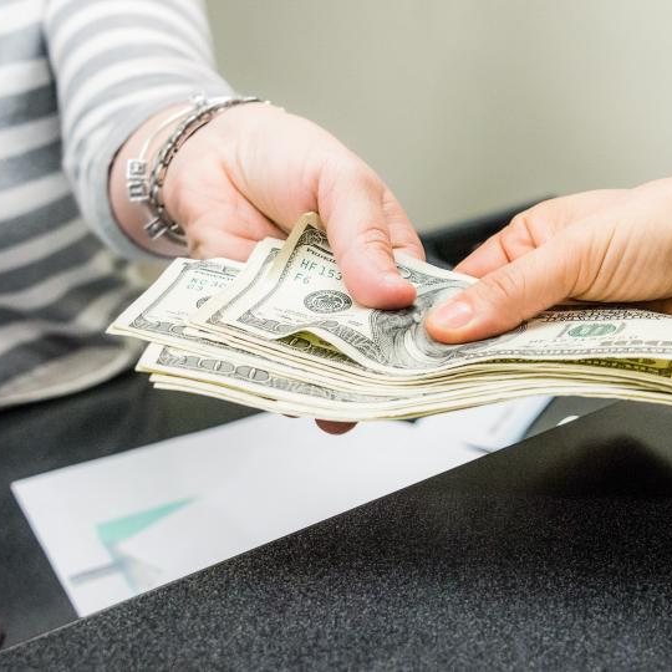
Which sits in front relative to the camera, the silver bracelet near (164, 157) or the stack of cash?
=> the stack of cash
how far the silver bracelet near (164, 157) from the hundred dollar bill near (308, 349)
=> approx. 12.2 cm
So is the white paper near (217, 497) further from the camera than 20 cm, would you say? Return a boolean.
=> true
